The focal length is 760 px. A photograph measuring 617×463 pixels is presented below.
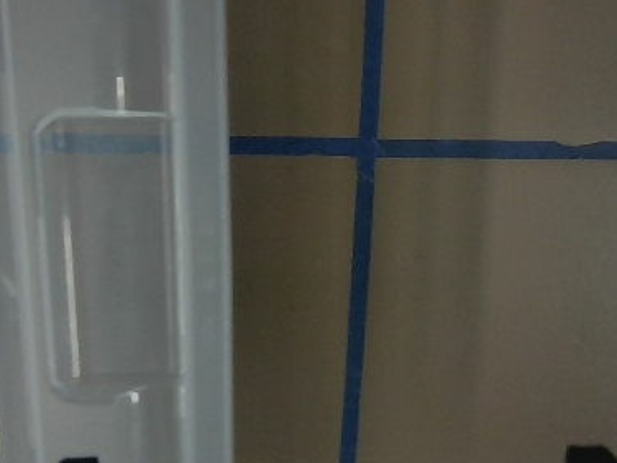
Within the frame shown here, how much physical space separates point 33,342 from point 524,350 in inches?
10.93

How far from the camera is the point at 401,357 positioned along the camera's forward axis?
0.442 meters

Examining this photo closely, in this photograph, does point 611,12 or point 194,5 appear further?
point 611,12

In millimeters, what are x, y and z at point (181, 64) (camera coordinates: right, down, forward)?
(-33, -44, 197)

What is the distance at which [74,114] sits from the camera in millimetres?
386

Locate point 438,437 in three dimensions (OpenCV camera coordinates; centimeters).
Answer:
(7.7, 12.1, 45.9)

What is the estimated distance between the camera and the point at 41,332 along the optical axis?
0.418m

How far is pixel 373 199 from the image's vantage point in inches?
16.30

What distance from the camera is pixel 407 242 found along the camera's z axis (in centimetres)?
42.3

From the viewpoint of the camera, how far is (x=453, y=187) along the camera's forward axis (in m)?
0.416

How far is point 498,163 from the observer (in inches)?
16.33

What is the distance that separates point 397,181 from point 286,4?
0.111 m

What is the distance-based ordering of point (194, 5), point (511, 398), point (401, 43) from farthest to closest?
1. point (511, 398)
2. point (401, 43)
3. point (194, 5)

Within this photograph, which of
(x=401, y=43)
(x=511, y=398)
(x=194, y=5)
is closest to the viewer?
(x=194, y=5)

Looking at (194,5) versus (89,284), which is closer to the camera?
(194,5)

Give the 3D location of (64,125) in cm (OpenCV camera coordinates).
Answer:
(-12.6, -5.5, 38.7)

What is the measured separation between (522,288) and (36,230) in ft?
0.884

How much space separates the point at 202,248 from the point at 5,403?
11.03 inches

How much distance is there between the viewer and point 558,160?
418 millimetres

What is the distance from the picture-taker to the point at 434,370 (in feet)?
1.465

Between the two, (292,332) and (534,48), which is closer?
(534,48)

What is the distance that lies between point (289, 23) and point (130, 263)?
6.03 inches

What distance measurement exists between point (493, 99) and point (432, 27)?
51 mm
